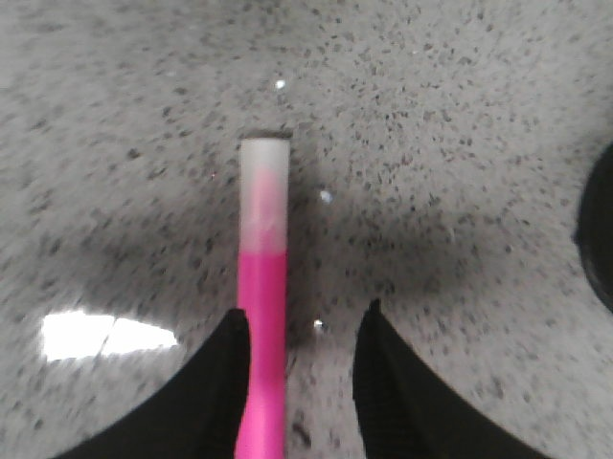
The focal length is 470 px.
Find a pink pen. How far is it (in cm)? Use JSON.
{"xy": [264, 157], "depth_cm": 14.7}
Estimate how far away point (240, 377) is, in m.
0.090
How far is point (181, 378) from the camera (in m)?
0.081
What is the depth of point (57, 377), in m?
0.154
